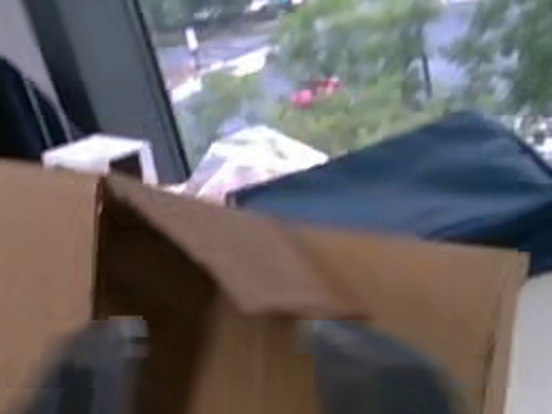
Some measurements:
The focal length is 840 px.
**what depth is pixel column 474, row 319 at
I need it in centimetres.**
~15.9 cm

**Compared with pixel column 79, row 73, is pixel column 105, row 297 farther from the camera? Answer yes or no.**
No

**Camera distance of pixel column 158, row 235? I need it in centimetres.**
~17.9 cm

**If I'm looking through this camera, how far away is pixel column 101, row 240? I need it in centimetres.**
~17.1 cm

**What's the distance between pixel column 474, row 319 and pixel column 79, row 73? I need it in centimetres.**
~99.5 cm

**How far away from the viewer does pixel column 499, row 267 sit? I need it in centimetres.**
~15.9 cm

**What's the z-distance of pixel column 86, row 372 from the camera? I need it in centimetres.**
~8.1 cm

